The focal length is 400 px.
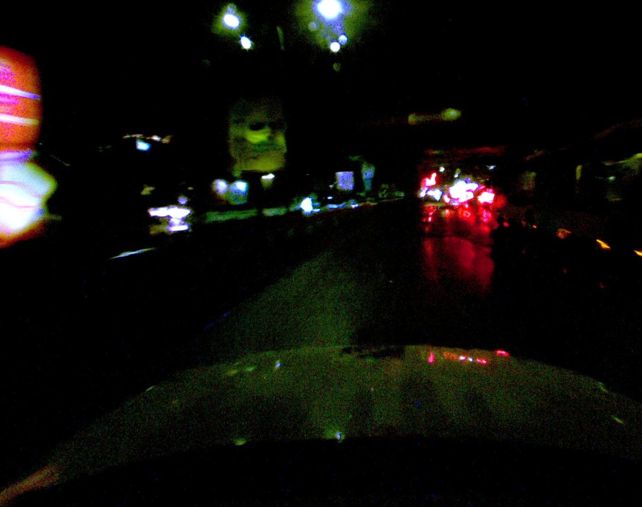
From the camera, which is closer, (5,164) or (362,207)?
(5,164)

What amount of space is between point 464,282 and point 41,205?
25.9 ft

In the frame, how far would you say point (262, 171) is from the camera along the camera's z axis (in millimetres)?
15755

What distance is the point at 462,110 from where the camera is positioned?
27.4 metres

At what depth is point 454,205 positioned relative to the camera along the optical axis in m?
37.2

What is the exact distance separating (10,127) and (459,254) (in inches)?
382

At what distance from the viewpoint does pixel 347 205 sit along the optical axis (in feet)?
96.5

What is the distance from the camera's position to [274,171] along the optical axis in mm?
15653

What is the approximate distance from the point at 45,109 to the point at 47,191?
1.51 m

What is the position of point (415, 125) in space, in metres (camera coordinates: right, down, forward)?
(7.43, -9.74, 29.46)

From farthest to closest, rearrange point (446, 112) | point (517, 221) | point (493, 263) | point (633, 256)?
point (446, 112) → point (517, 221) → point (493, 263) → point (633, 256)

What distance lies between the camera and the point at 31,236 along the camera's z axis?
7987 millimetres

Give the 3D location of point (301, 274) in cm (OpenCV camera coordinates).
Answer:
(-32, 40, 813)

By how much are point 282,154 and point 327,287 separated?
959 cm

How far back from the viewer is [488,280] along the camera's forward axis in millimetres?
7123

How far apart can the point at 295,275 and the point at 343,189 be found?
72.9ft

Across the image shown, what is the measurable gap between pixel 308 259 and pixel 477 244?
5.79m

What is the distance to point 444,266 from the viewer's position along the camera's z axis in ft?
28.6

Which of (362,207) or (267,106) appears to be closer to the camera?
(267,106)

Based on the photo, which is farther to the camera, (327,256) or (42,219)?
(327,256)

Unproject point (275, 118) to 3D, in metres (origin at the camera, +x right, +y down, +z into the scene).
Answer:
(-1.68, -5.17, 15.28)

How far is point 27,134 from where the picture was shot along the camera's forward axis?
7691mm

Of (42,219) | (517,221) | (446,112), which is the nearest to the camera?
(42,219)
